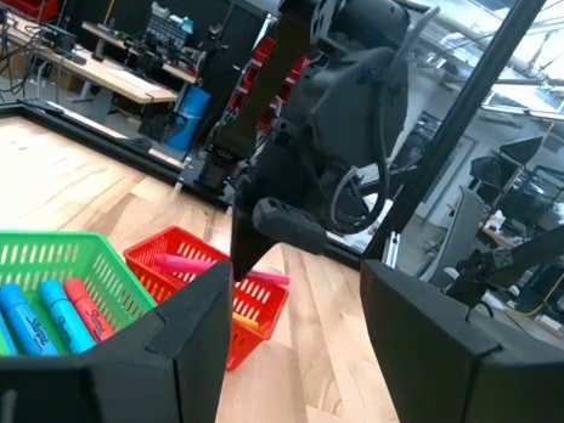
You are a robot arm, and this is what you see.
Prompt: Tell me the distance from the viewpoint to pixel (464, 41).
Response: 4272 mm

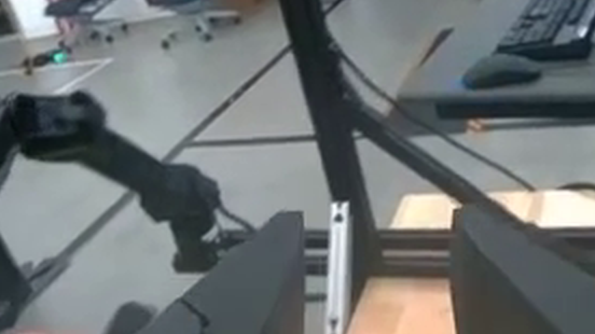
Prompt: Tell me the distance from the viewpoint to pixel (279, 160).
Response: 3130 mm

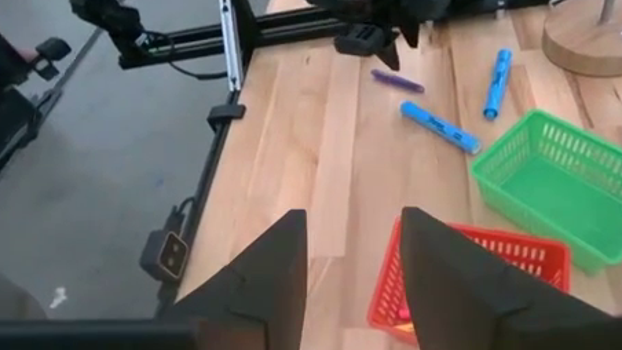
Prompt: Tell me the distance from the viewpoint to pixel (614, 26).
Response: 549 mm

